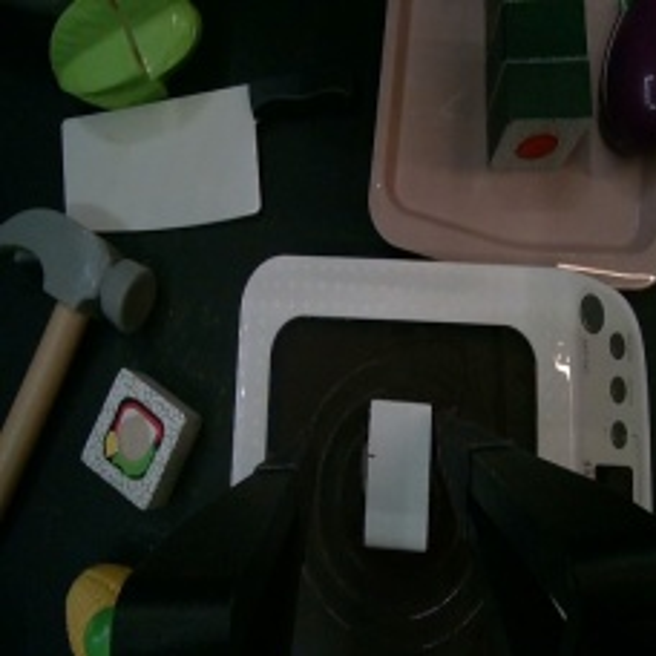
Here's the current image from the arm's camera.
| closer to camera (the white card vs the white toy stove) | The white toy stove |
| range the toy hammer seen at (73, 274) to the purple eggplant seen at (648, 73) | 271 mm |
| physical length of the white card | 103 mm |
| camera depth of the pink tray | 226 mm |
